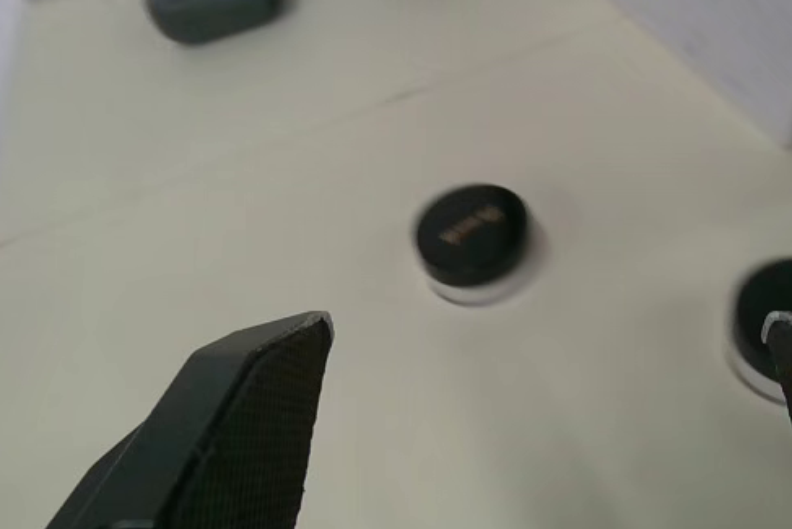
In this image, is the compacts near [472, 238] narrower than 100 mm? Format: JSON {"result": true}
